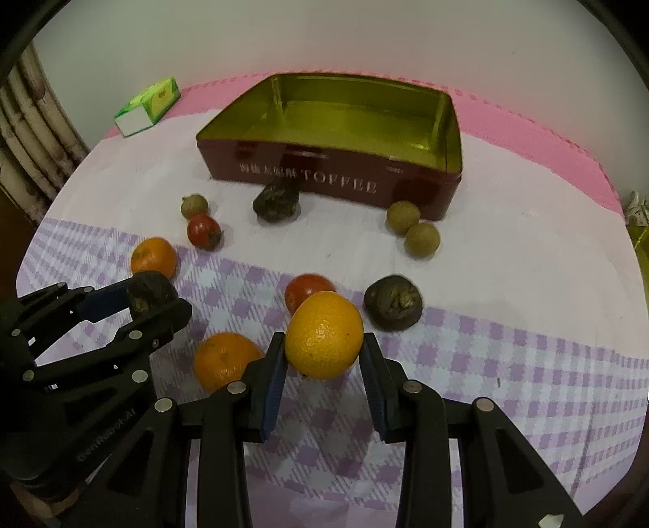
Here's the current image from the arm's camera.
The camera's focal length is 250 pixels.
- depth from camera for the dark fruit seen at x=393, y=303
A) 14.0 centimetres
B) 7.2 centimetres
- A
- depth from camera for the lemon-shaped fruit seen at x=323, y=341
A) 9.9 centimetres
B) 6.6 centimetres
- A
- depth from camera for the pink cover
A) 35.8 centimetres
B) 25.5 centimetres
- B
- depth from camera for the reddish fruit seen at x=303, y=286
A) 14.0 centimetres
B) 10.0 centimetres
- A
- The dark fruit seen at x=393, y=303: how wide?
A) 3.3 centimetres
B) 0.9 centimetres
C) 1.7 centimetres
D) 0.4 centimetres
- A
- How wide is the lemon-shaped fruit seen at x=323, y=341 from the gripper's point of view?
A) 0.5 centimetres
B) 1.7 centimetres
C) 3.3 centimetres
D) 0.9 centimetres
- C
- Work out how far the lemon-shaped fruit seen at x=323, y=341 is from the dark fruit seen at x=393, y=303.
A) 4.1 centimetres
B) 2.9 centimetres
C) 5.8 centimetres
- C
